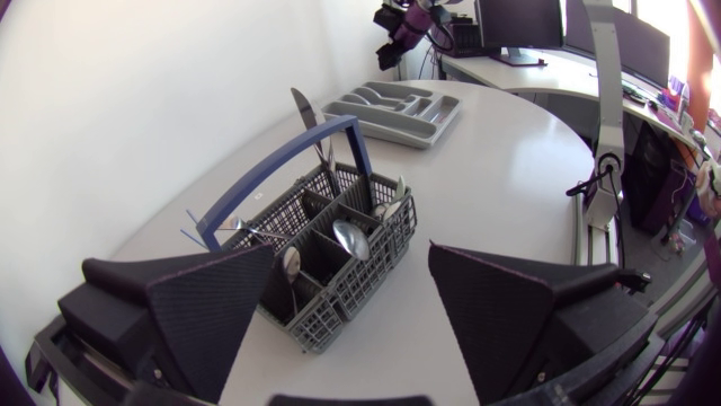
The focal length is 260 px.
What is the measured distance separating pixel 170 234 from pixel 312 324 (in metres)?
0.485

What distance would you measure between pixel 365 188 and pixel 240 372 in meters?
0.320

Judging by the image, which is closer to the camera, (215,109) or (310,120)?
(310,120)

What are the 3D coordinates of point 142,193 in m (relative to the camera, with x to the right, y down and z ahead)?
(-0.573, 0.026, 0.536)

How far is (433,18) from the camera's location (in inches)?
13.93

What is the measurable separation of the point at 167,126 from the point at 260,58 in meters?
0.371

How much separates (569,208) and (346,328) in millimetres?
451

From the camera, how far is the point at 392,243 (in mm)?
303

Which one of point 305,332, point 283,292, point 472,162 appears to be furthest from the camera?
point 472,162

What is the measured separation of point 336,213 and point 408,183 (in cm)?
22.2

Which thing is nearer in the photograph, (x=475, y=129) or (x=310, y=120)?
(x=310, y=120)

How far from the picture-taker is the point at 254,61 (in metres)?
0.711

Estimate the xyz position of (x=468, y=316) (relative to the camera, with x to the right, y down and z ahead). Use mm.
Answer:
(40, 44, 71)

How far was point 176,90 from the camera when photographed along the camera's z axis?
547 mm

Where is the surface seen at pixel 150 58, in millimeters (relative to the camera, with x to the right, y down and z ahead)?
(-515, -325, 450)

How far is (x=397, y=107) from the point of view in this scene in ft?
2.288

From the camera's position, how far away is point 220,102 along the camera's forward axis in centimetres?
66.8

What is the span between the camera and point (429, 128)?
59.5 cm

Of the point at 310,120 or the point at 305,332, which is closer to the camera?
the point at 305,332

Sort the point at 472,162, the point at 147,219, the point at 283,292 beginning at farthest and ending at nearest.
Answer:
the point at 147,219 → the point at 472,162 → the point at 283,292

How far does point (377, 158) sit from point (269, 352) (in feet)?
1.469

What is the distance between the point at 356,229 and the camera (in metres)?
0.218

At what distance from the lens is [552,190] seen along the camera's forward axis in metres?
0.397
